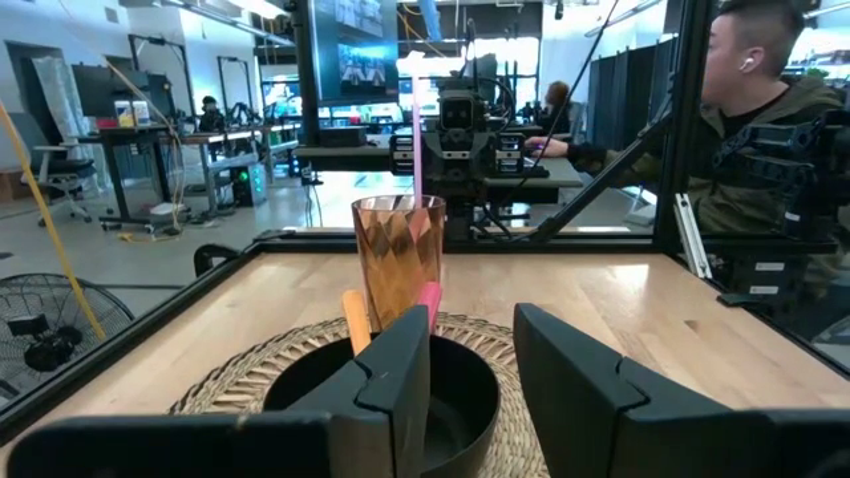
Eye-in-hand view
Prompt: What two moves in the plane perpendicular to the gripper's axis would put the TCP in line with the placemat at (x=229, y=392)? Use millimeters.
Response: 194 left / 207 down

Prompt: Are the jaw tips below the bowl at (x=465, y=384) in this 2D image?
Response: no

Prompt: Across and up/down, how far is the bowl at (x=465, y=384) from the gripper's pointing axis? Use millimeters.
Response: 18 right / 162 down

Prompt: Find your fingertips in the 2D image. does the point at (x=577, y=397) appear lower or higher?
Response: lower

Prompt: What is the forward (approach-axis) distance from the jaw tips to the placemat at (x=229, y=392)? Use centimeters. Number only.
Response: 22.5

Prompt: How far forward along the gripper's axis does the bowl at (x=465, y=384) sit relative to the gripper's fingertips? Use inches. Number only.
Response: 7.2

